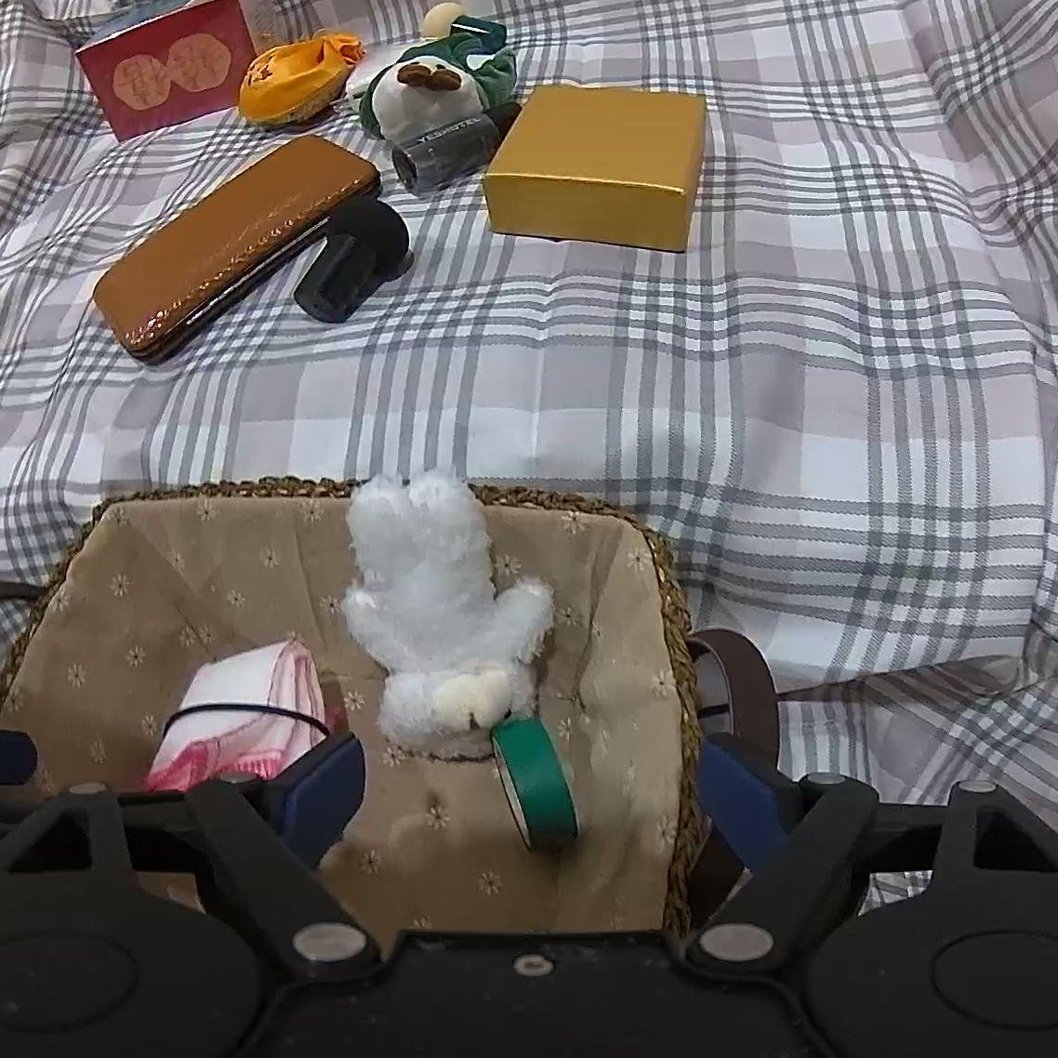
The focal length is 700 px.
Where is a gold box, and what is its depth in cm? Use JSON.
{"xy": [604, 165], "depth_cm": 24.9}
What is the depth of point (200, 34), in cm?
32.4
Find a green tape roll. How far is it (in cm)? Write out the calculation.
Pixel: (537, 790)
Edge pixels: (506, 793), (564, 775)
Size in pixels = √((564 − 506)² + (793 − 775)²) = 61 px
True size ≈ 2.0 cm
Depth = focal length × true size / size in pixels = 700 × 2.0 / 61 = 23.0 cm
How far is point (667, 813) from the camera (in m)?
0.17
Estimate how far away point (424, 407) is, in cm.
24.3
